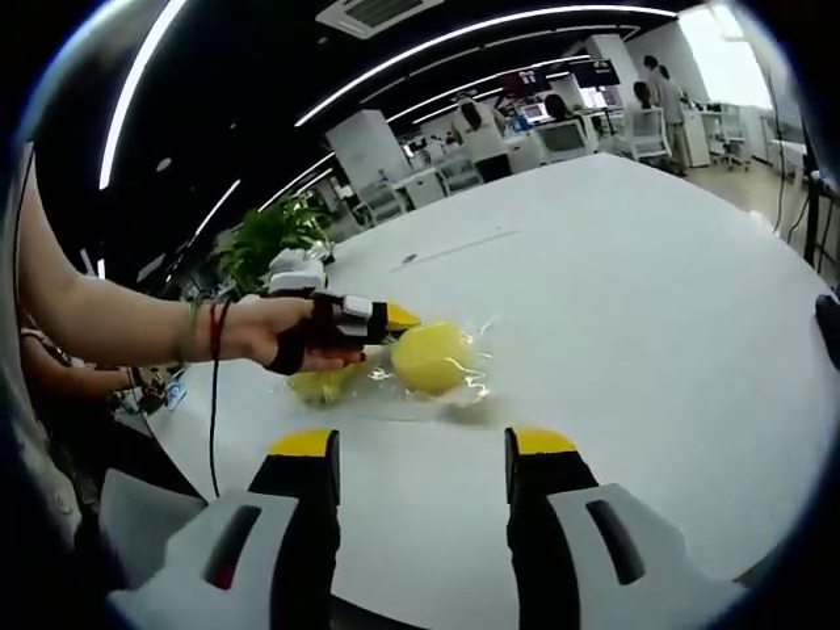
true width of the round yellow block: 0.076 m
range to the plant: 0.752 m
